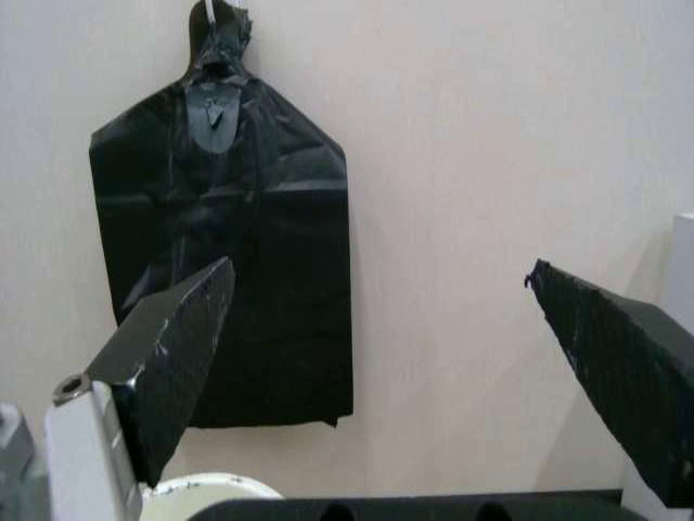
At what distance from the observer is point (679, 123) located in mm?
466

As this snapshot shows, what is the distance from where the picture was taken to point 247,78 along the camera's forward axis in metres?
0.408

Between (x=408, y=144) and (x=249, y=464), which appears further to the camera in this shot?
(x=249, y=464)

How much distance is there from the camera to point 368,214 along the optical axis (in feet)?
1.649

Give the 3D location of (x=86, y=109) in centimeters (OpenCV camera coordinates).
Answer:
(-34.7, -15.5, 47.0)

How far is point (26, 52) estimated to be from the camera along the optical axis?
1.492 feet

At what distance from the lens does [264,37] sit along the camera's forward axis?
46.0 centimetres

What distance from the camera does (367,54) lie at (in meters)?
0.460

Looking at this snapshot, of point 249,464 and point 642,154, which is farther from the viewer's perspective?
point 249,464

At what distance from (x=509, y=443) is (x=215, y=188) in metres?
0.537

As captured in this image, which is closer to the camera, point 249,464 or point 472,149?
point 472,149

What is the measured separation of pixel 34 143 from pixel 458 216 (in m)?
0.594

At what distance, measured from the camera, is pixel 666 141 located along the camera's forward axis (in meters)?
0.471

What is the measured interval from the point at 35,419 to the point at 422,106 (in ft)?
2.373

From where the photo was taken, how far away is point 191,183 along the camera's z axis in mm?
425

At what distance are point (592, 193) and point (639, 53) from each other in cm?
14.0

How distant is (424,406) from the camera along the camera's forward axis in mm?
564

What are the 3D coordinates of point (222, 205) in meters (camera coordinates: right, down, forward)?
(-0.146, -0.051, 0.425)

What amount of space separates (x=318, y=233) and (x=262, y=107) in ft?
0.416

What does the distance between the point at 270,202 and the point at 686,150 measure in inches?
21.99

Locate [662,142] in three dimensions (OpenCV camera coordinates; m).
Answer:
(0.432, -0.121, 0.471)
